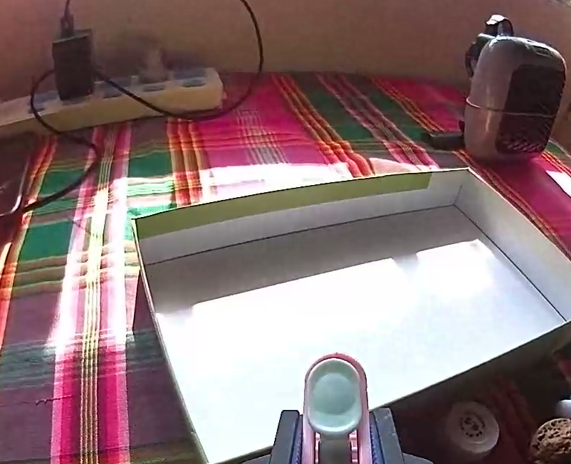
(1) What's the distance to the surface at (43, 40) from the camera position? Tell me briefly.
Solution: About 44.3 cm.
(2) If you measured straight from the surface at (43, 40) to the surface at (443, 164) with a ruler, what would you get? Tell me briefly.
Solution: Roughly 48.1 cm in a straight line.
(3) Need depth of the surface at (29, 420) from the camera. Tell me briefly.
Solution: About 16.9 cm from the camera.
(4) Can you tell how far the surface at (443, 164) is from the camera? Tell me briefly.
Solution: The camera is 39.7 cm from the surface at (443, 164).
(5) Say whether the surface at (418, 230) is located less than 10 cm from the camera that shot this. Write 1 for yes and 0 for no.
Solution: 0
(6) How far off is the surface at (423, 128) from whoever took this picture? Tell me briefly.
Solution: About 46.6 cm from the camera.
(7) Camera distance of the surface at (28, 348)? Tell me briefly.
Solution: 20.0 cm from the camera.
